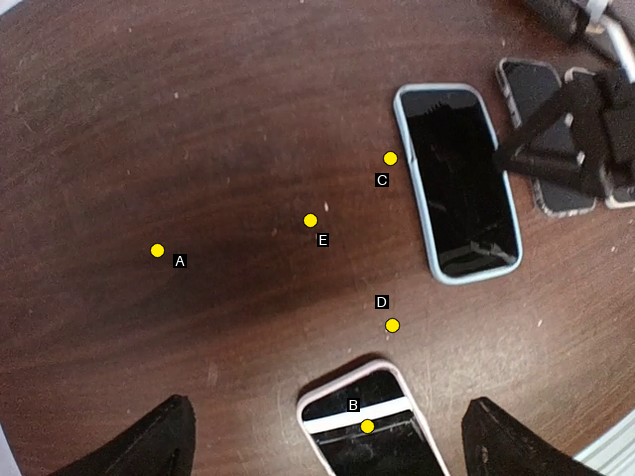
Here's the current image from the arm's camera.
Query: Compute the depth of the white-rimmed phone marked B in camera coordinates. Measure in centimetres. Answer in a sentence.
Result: The distance from the camera to the white-rimmed phone marked B comes out to 20.2 centimetres.
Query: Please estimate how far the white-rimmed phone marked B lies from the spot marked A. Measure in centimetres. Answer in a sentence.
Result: Between the white-rimmed phone marked B and the spot marked A, the distance is 19.0 centimetres.
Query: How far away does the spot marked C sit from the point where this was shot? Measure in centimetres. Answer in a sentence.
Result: The z-distance from the camera to the spot marked C is 23.5 centimetres.
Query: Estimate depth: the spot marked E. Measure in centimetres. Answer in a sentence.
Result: From where the picture was taken, the spot marked E is about 22.7 centimetres away.
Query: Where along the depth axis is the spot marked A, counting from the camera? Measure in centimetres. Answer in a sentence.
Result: The camera sees the spot marked A at a depth of 21.7 centimetres.
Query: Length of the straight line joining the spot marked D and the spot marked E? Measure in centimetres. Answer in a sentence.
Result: The spot marked D and the spot marked E sit about 9.1 centimetres from each other.
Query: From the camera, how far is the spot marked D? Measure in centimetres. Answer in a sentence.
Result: Judging by eye, the spot marked D is 22.2 centimetres from the camera.
